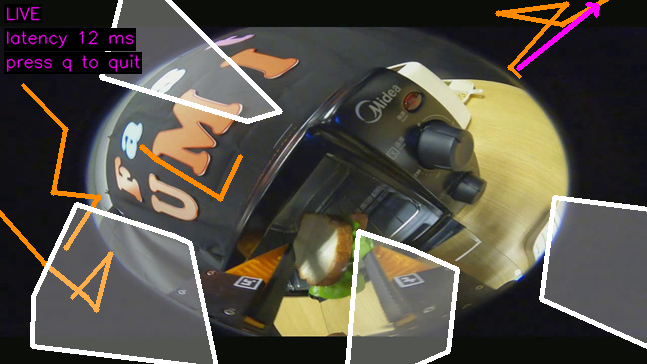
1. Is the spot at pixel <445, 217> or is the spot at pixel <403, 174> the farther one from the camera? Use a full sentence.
Seen from the camera, of the spot at pixel <445, 217> and the spot at pixel <403, 174> the further one is the spot at pixel <445, 217>.
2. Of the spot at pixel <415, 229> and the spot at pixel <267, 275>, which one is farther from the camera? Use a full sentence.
In this photo, of the spot at pixel <267, 275> and the spot at pixel <415, 229>, the more distant one is the spot at pixel <415, 229>.
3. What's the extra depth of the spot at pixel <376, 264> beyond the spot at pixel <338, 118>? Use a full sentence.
The camera's distance to the spot at pixel <376, 264> is greater than its distance to the spot at pixel <338, 118> by 2.7 centimeters.
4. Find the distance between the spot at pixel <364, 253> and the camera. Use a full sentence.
The spot at pixel <364, 253> is at a depth of 11.7 centimeters.
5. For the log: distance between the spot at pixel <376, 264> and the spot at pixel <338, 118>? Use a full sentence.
The actual distance between the spot at pixel <376, 264> and the spot at pixel <338, 118> is close to 10.3 centimeters.
